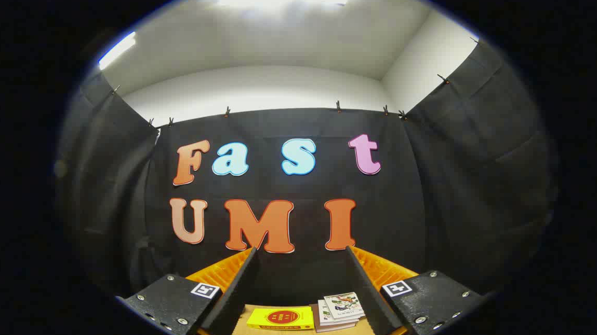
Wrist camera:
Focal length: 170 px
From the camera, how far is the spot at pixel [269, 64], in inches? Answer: It's roughly 90.5 in from the lens.
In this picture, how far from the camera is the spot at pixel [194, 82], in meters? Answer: Roughly 2.029 m.
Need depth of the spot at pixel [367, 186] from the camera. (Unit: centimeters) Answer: Approximately 86.0 cm.
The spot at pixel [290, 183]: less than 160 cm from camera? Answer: yes
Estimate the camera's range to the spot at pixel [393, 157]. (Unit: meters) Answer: It's 0.950 m away.
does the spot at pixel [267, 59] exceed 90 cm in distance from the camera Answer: yes
